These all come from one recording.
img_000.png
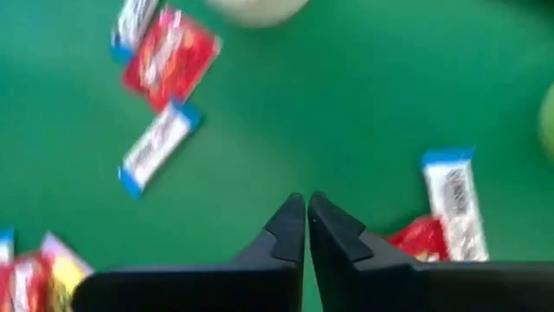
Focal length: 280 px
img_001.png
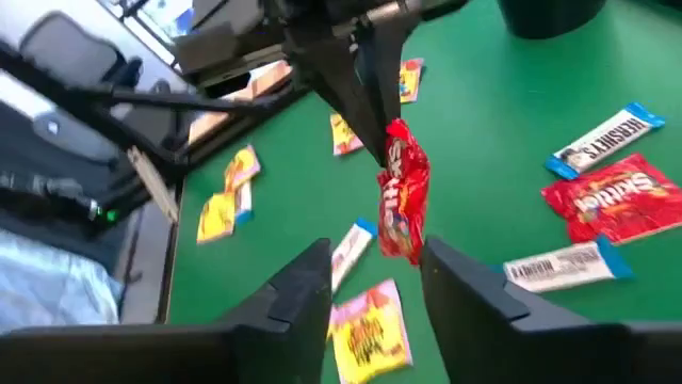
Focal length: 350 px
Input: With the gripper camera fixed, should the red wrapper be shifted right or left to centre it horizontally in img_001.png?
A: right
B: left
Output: B
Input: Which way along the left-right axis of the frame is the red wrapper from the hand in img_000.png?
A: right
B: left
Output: B
